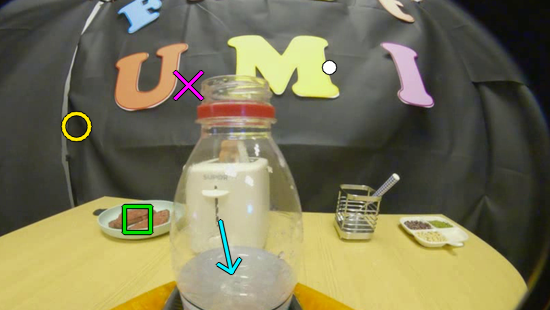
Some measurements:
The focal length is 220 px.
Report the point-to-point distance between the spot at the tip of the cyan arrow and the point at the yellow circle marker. 1073 mm
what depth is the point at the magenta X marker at 673 mm
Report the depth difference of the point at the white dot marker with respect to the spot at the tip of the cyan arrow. 569 mm
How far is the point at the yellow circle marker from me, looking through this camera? 699 mm
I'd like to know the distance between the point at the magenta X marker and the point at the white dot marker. 452 mm
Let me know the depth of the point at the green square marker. 412 mm
